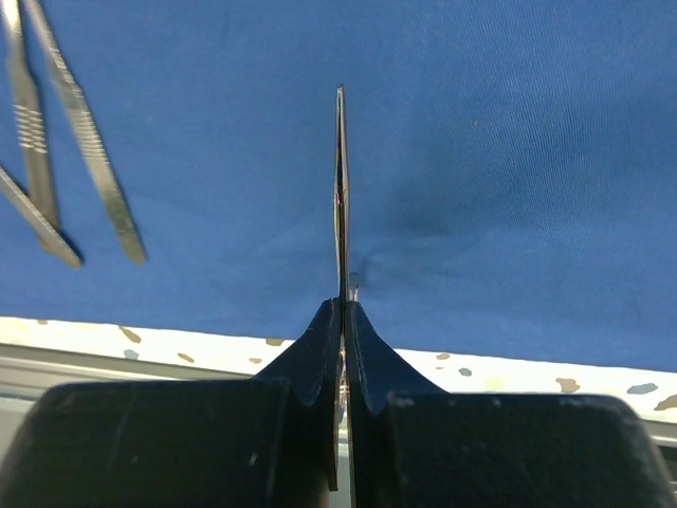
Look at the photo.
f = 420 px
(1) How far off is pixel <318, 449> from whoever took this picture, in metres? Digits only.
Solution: 0.055
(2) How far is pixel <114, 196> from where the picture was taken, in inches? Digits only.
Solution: 7.3
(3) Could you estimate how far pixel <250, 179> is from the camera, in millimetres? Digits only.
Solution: 170
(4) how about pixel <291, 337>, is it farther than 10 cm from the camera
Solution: Yes
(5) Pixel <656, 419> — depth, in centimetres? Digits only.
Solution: 26.4
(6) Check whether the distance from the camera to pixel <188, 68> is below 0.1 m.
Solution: No
